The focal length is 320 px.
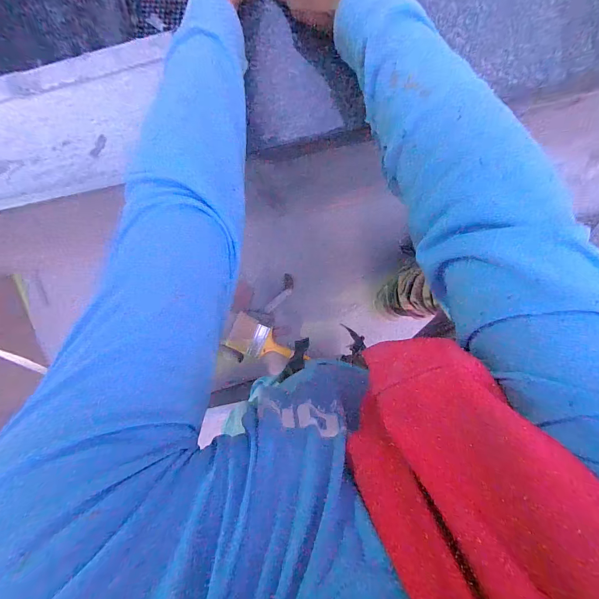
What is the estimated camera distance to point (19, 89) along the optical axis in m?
0.449

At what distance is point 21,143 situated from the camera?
1.488 feet

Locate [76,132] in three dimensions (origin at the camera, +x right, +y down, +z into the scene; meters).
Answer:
(-0.313, -0.235, 0.444)

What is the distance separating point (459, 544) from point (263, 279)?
0.733 m

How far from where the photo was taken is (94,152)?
0.444 m

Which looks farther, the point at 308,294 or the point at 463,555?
the point at 308,294

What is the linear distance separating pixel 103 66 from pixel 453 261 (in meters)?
0.520

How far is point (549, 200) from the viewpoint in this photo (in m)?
0.214

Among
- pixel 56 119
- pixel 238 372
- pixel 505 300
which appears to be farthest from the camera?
pixel 238 372

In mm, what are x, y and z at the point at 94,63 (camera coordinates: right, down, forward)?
(-282, -323, 433)

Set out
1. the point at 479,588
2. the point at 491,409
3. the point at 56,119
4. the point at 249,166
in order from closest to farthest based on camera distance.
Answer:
the point at 479,588 < the point at 491,409 < the point at 56,119 < the point at 249,166

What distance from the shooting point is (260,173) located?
2.454ft

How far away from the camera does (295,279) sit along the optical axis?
86.2 centimetres

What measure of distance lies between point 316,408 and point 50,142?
1.697 ft

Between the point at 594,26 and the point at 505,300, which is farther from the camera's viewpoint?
the point at 594,26

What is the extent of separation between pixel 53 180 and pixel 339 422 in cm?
51.5

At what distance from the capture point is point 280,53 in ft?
2.027

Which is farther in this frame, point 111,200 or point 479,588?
point 111,200

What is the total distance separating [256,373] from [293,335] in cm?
14.2

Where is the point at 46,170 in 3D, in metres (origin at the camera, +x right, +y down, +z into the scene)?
(-0.364, -0.186, 0.455)

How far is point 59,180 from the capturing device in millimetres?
457

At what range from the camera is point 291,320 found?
876 millimetres

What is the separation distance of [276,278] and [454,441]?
27.52 inches
